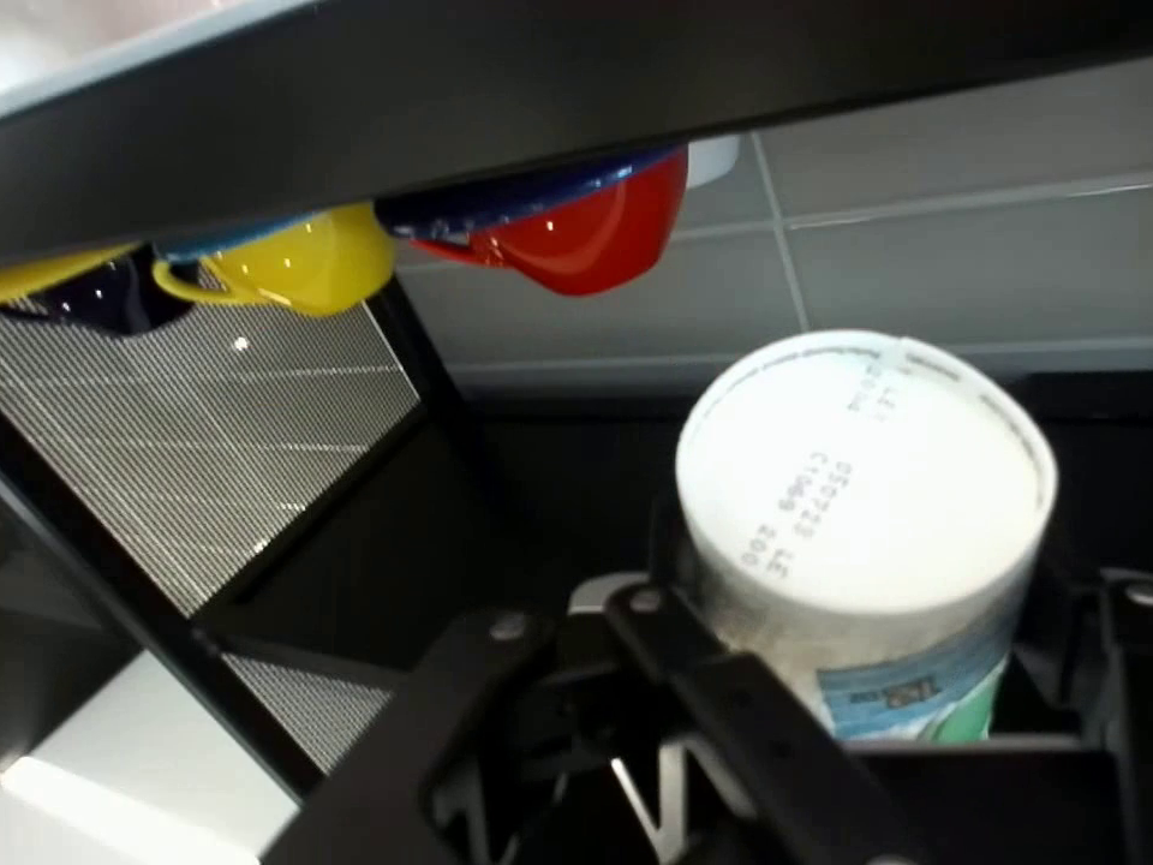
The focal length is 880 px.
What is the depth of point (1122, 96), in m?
0.455
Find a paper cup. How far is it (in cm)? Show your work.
Pixel: (866, 464)
Opposite edges: (678, 479), (1025, 583)
Apparent span = √((1025 − 678)² + (583 − 479)²) = 362 px
True span ≈ 5.9 cm
Distance from the camera = focal length × true span ÷ apparent span = 880 × 5.9 ÷ 362 = 14.3 cm
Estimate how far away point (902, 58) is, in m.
0.165
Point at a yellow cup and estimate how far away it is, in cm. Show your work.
Pixel: (317, 266)
Opposite edges: (196, 302), (393, 244)
Apparent span = √((393 − 196)² + (302 − 244)²) = 205 px
True span ≈ 9.6 cm
Distance from the camera = focal length × true span ÷ apparent span = 880 × 9.6 ÷ 205 = 41.2 cm
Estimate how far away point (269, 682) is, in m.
0.653
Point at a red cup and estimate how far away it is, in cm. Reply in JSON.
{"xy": [589, 244], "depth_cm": 31.1}
